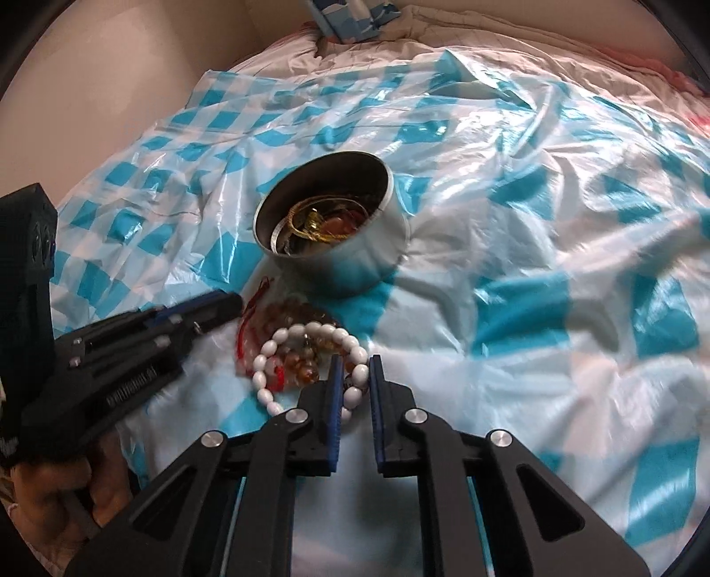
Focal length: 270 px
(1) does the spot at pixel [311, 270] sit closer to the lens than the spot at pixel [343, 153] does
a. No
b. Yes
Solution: b
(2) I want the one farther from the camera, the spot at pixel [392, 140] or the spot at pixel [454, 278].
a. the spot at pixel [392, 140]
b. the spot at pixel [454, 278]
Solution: a
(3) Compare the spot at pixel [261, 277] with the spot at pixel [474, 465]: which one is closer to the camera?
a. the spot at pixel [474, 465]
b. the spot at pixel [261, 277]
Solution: a
